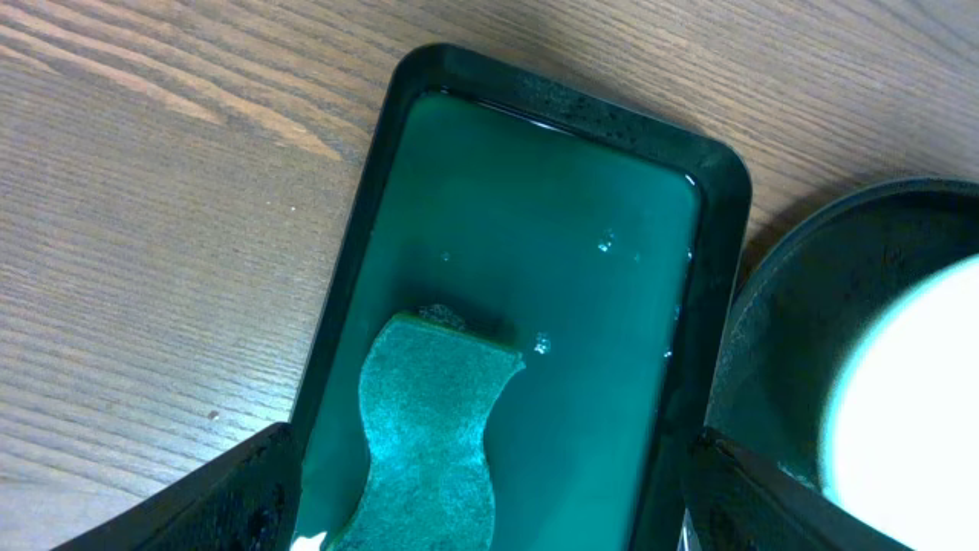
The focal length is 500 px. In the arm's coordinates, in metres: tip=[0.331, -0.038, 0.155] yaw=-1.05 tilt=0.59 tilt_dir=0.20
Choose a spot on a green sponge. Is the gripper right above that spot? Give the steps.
Green sponge: pixel (436, 374)
Where the gripper would land: (427, 378)
Error right in the picture ≈ 0.005 m
Error up in the picture ≈ 0.002 m
Picture right, in the arm's axes = (cos(yaw), sin(yaw)) = (cos(-1.05), sin(-1.05)) = (0.498, -0.867)
Picture up, in the arm's axes = (-sin(yaw), cos(yaw)) = (0.867, 0.498)
Move = error right × picture right + error up × picture up = 0.005 × (0.498, -0.867) + 0.002 × (0.867, 0.498) = (0.004, -0.003) m
Target = tip + move = (0.331, -0.038) + (0.004, -0.003) = (0.335, -0.041) m
Distance to move = √(0.004² + (-0.003)²) = 0.005 m
Lined up (within 0.02 m)? 0.005 < 0.02, so yes
